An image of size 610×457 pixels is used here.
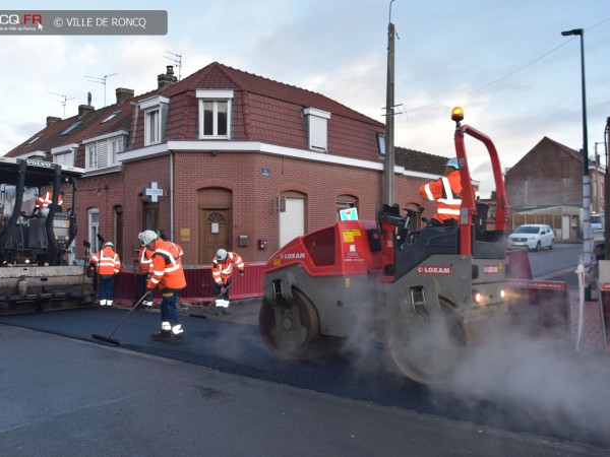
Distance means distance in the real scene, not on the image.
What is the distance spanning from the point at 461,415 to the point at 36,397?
4200mm

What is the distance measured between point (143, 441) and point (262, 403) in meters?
1.32

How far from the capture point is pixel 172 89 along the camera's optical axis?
1749cm

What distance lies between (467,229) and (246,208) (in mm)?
11016

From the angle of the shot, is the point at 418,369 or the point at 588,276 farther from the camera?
the point at 588,276

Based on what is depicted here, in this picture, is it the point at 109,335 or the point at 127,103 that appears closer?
the point at 109,335

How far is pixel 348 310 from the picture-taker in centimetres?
611

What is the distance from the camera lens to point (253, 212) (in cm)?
1570

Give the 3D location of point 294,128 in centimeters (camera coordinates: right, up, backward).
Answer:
(-35, 326, -1709)

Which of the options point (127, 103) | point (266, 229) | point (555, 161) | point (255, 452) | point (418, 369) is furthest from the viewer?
point (555, 161)

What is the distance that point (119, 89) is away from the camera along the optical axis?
91.2ft

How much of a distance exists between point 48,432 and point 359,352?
3.85 metres

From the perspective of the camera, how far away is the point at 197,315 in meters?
10.9

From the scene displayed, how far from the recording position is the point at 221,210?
52.4ft

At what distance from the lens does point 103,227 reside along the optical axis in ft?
66.1

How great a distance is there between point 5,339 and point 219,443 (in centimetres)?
588

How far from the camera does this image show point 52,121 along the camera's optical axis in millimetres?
32465

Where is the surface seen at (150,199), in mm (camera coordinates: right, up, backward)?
(-4642, 873, -15721)

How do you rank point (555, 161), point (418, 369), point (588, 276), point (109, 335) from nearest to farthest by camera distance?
point (418, 369), point (109, 335), point (588, 276), point (555, 161)

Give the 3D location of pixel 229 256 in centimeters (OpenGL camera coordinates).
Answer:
(-176, -65, -1216)

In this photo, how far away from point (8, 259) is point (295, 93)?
1131cm

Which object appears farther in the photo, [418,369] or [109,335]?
[109,335]

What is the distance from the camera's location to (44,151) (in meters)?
25.6
